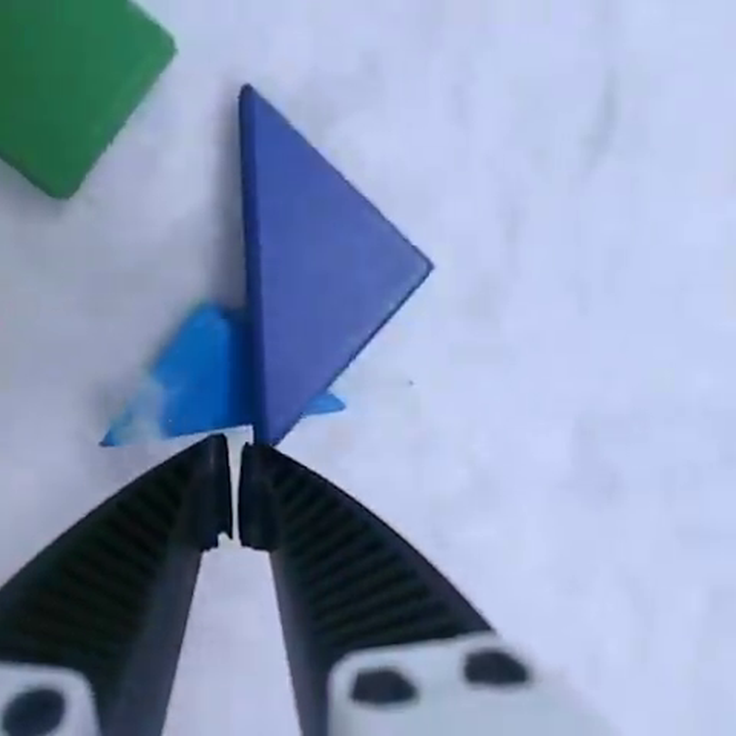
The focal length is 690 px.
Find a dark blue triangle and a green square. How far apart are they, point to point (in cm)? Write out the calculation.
Dark blue triangle: pixel (335, 269), depth ~ 12.6 cm
Green square: pixel (40, 77), depth ~ 12.2 cm
Offset across the image ~ 6.2 cm
Depth offset = 12.6 - 12.2 = 0.4 cm
Distance = sqrt(offset across the image**2 + depth offset**2) = sqrt(6.2**2 + 0.4**2) = 6.2 cm
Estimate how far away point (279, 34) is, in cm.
12.8
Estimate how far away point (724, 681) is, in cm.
14.8
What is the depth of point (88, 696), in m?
0.073
